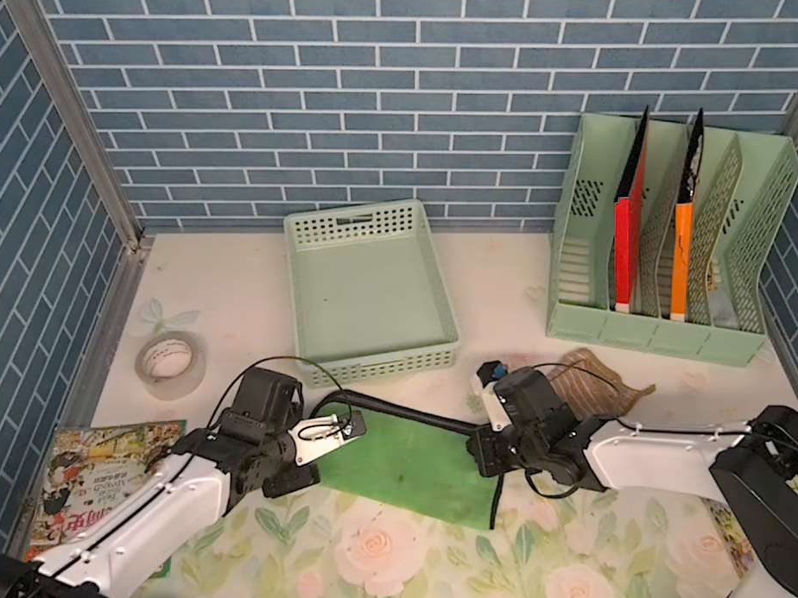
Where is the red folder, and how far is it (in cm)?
(626, 213), 88.0 cm
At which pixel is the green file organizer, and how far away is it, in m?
(676, 226), 0.864 m
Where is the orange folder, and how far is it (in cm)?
(686, 205), 84.9 cm
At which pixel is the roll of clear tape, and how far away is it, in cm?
(172, 366), 103.0 cm
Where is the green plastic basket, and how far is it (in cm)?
(369, 300), 112.7 cm
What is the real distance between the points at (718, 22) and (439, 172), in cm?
49.6
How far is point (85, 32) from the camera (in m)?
0.954
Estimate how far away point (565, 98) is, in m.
1.046
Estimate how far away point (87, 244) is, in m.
1.115
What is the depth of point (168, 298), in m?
1.141
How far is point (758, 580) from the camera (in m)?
0.545
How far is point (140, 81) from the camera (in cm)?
102.1
